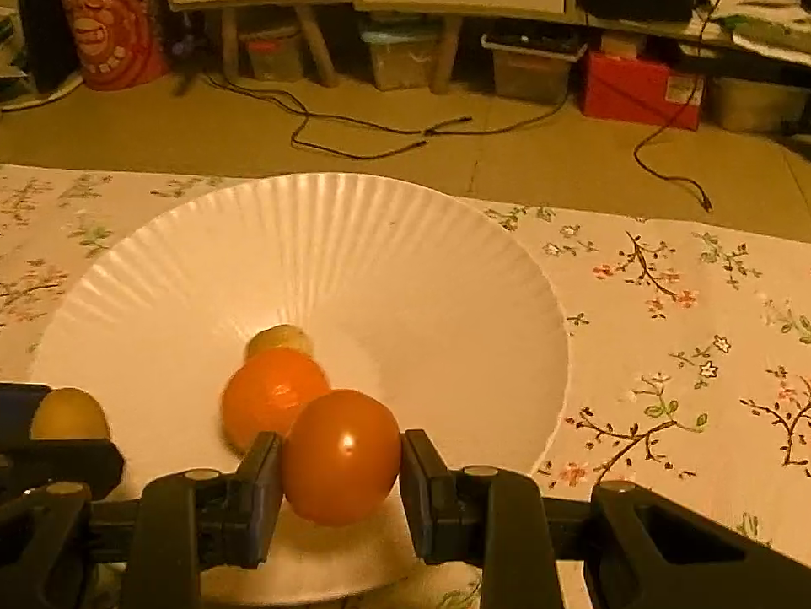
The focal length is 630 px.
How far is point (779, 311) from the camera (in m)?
0.257
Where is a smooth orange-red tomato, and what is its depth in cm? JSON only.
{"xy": [341, 455], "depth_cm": 13.4}
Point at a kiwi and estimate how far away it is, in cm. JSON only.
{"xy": [72, 412], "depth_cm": 17.2}
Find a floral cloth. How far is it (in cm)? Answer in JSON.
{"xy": [767, 370], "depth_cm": 23.4}
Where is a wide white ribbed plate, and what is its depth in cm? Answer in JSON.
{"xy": [346, 250], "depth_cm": 29.2}
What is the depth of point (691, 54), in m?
0.901
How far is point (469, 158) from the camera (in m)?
0.991
